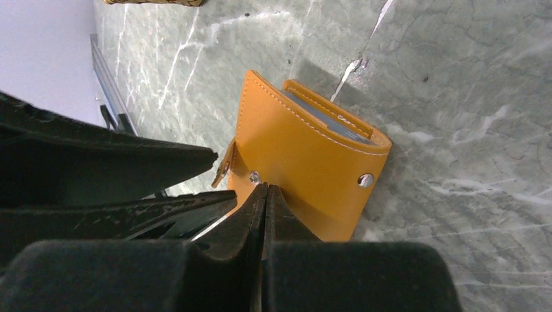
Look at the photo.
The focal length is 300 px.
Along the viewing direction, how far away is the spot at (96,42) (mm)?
558
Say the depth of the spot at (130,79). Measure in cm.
42.3
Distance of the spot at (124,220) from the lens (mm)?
104
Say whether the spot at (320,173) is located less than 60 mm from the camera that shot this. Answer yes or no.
No.
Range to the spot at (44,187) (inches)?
4.6
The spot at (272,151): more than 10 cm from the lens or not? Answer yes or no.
Yes.
